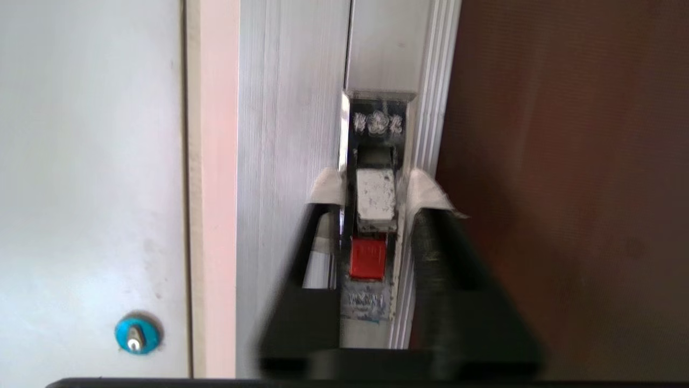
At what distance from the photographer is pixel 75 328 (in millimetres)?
246

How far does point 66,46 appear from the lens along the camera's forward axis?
196 millimetres

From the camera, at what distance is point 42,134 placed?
0.687 feet

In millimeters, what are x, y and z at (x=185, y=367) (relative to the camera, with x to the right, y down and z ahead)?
(-119, 128, 256)

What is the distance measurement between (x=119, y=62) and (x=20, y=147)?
0.278 ft

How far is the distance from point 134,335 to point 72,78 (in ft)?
0.566

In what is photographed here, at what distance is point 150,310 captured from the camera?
24.3cm

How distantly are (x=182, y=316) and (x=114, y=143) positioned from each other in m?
0.124

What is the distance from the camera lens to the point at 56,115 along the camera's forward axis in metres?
0.206

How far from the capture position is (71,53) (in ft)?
0.648

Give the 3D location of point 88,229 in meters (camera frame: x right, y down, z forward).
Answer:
(-0.169, 0.022, 0.226)

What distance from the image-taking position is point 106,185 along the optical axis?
8.58 inches

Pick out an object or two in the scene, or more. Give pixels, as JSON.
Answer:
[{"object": "red button", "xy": [367, 258]}]

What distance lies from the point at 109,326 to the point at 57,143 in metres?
0.131

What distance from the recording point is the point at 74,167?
0.215 metres
